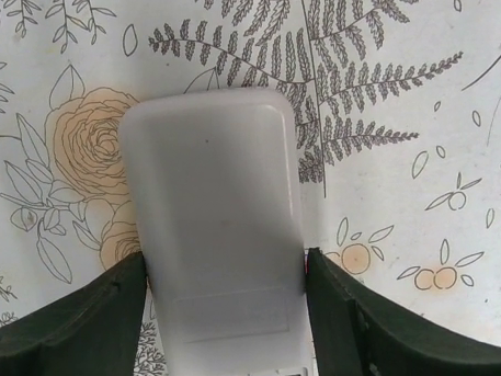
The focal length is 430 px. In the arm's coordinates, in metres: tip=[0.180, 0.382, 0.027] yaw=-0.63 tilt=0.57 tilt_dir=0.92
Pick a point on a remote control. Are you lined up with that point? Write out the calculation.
Remote control: at (208, 191)
Going straight down, the gripper lands at: (226, 261)
Offset right in the image: about -0.006 m
Offset up in the image: about 0.028 m
Image right, in the arm's axes = (cos(yaw), sin(yaw)) = (cos(-0.63), sin(-0.63)) = (0.808, -0.589)
Image up, in the arm's axes = (-sin(yaw), cos(yaw)) = (0.589, 0.808)
Move = offset right * image right + offset up * image up = -0.006 * (0.808, -0.589) + 0.028 * (0.589, 0.808) = (0.012, 0.026) m
Target = tip + move = (0.180, 0.382) + (0.012, 0.026) = (0.192, 0.408) m
Length of the move = sqrt(0.012^2 + 0.026^2) = 0.029 m
Lined up (within 0.02 m)? 0.029 >= 0.02, so no
